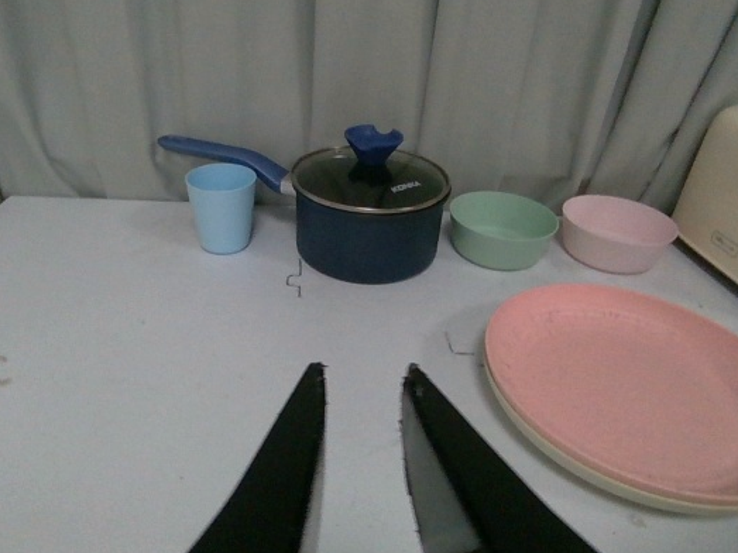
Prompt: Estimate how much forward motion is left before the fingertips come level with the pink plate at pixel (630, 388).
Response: 25.5 cm.

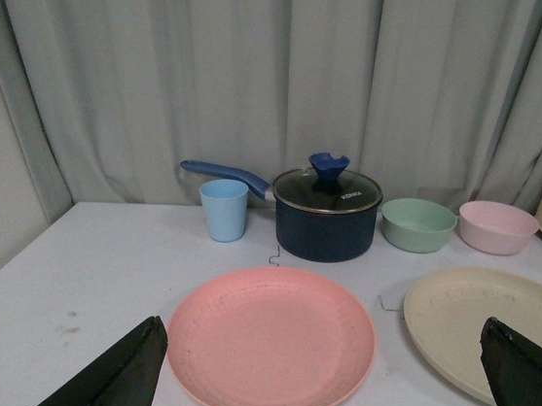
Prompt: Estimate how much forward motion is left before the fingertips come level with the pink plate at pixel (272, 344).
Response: 24.6 cm.

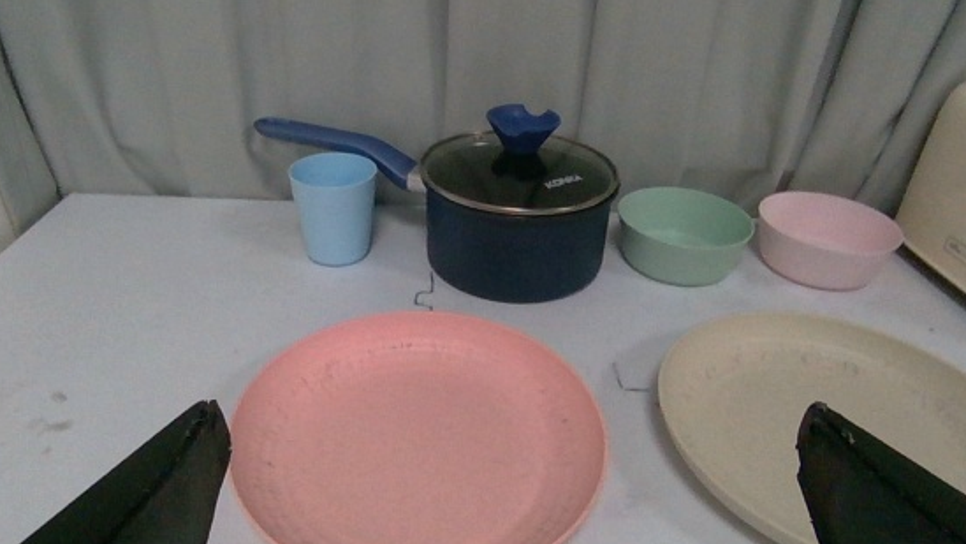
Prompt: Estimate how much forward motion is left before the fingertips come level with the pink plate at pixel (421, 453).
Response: 24.5 cm.

